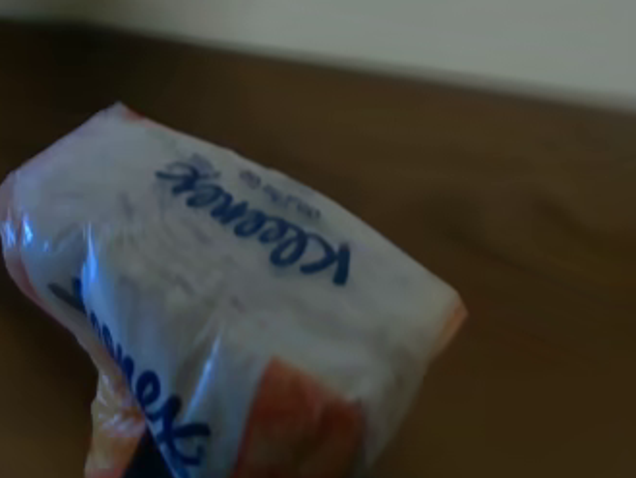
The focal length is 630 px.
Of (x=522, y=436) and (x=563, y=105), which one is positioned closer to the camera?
(x=522, y=436)

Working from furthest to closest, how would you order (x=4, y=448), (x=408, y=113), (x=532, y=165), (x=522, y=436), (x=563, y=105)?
(x=563, y=105)
(x=532, y=165)
(x=408, y=113)
(x=522, y=436)
(x=4, y=448)

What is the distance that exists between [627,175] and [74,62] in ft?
1.144

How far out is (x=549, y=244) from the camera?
1.229ft

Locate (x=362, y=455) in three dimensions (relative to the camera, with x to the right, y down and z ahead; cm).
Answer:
(0.4, 2.2, 6.6)

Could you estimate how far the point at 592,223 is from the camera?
15.71 inches

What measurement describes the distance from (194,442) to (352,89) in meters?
0.292

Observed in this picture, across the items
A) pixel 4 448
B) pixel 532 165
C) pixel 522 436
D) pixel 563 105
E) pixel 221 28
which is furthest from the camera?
pixel 563 105

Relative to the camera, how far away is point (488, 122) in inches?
15.06

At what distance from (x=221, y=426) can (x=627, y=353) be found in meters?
0.364

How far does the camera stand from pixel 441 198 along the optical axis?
34.5 cm

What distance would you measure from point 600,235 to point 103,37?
0.305 m

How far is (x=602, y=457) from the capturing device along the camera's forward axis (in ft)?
1.125

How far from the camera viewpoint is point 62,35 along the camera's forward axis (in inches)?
10.39

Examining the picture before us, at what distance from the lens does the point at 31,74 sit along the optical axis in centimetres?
25.1

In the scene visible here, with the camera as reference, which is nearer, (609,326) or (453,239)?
(453,239)

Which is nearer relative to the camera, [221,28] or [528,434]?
[221,28]

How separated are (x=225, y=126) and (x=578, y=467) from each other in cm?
24.3

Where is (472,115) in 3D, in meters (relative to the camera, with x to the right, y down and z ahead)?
(0.088, -0.072, 0.378)

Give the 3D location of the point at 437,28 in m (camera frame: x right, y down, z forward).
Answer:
(0.060, -0.108, 0.328)

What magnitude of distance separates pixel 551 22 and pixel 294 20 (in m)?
0.142

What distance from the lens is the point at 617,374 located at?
0.369m

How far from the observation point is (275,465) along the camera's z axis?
0.065 meters
